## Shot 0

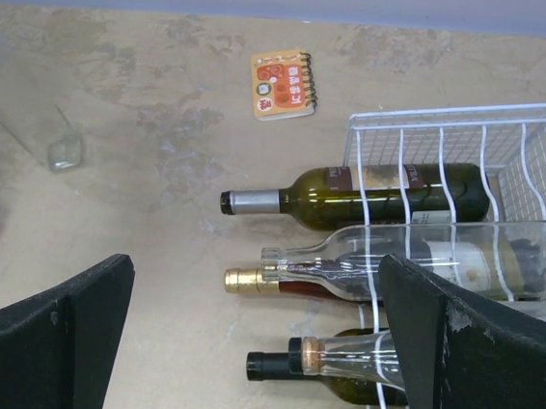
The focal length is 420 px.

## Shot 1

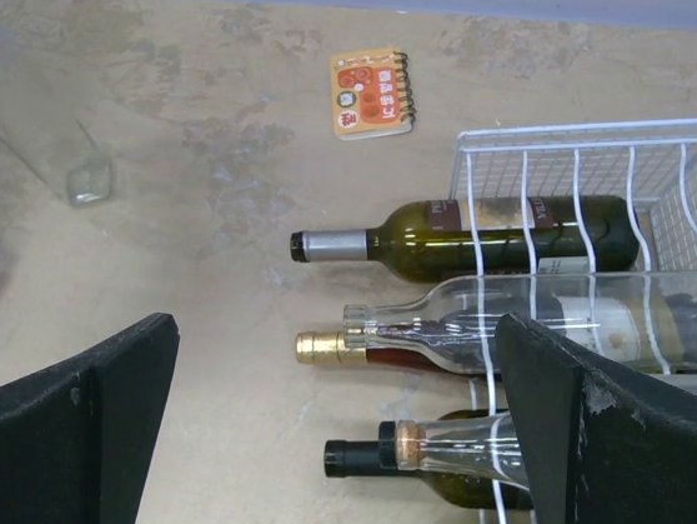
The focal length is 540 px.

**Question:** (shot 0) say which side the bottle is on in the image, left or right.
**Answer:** right

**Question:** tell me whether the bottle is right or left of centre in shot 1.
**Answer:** right

